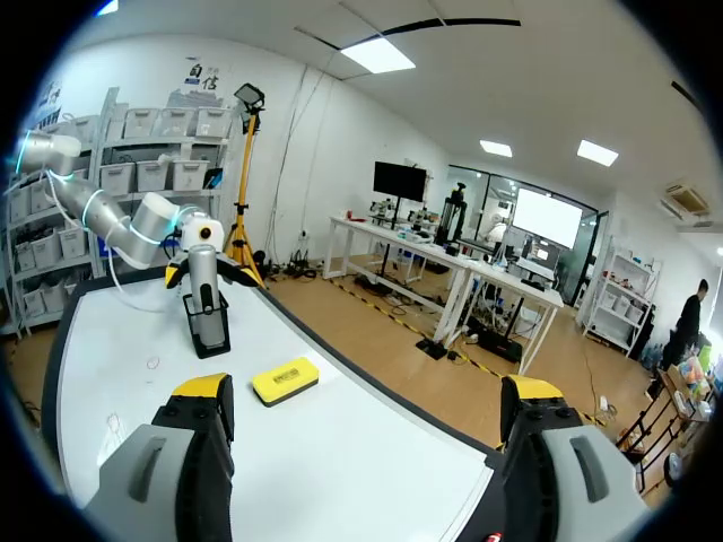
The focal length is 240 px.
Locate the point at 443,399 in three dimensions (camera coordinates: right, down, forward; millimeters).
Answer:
(491, 795, 1341)

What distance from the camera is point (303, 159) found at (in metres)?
2.60

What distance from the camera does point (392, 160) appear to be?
3837 mm

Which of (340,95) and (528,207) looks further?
(340,95)

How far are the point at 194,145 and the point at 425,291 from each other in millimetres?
3170

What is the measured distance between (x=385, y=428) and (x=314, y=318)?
1.76 metres

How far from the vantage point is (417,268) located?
391.9 cm

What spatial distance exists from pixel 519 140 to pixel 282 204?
385.6 cm

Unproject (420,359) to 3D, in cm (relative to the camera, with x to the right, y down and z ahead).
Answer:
(40.8, 63.8, 171.7)

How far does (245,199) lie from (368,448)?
2.60 m

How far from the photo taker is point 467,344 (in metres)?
2.00

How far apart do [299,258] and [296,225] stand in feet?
1.49

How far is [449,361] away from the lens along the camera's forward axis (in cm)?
173.0

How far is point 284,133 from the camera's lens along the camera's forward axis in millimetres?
2252

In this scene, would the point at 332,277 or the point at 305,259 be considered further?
the point at 305,259

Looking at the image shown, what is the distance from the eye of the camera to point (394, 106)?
3.20 metres

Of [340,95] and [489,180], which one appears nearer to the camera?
[340,95]

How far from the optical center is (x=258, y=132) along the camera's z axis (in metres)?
1.84

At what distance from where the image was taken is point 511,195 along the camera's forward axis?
15.366 feet

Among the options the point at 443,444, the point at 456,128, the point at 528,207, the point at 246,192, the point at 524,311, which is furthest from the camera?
the point at 456,128

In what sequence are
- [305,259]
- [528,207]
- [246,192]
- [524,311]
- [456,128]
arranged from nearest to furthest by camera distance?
[528,207] → [246,192] → [524,311] → [305,259] → [456,128]

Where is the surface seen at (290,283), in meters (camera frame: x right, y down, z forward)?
(-0.843, 0.084, 2.533)

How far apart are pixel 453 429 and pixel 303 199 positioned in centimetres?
294.7
